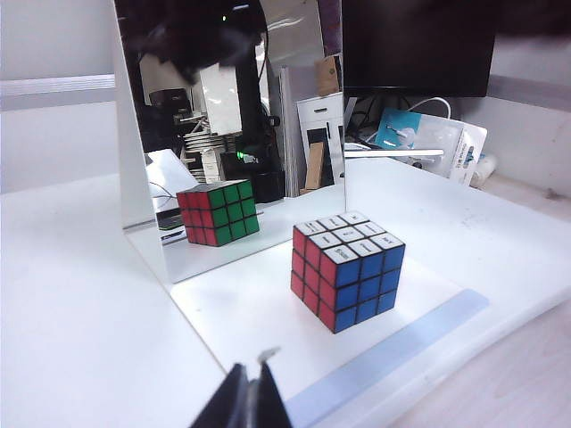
| measured depth of the point at x=57, y=14 | 51.0 centimetres |
| cube (x, y) | x=345, y=269 |
